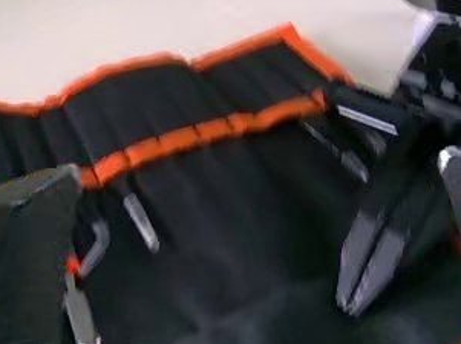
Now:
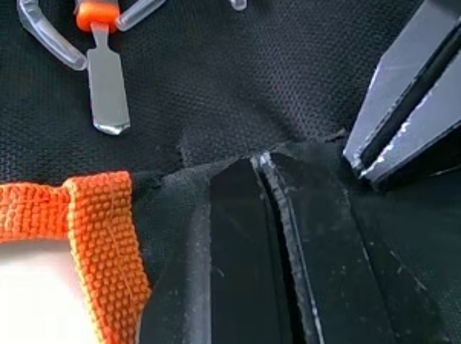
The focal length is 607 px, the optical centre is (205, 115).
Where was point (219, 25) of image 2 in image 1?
[142, 267]
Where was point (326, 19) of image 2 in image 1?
[207, 255]
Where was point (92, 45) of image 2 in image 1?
[65, 289]
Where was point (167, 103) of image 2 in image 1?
[118, 327]
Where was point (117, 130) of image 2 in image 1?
out of view
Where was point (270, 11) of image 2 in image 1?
[172, 253]
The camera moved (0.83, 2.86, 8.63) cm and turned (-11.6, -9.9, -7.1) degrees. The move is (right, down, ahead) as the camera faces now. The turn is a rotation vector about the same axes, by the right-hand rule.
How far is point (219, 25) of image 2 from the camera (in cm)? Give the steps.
Same point in image 1: (142, 267)
Lens distortion: small
Without the rotation = (142, 267) rotated by (11.6, 9.9, 7.1) degrees = (237, 138)
Parallax in y = 138 - 25 = 113 px
Pixels from centre = 138 - 115 = 23 px
Depth = (focal length * move down - pixels from centre * move ahead) / parallax = (607 * 2.86 - 23 * 8.63) / 113 = (1736.02 - 198.49) / 113 = 1537.53 / 113 = 13.6 cm
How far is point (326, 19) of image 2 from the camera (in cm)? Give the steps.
Same point in image 1: (207, 255)
Lens distortion: small
Without the rotation = (207, 255) rotated by (11.6, 9.9, 7.1) degrees = (302, 136)
Parallax in y = 136 - 19 = 117 px
Pixels from centre = 136 - 115 = 21 px
Depth = (focal length * move down - pixels from centre * move ahead) / parallax = (607 * 2.86 - 21 * 8.63) / 117 = (1736.02 - 181.23) / 117 = 1554.79 / 117 = 13.3 cm
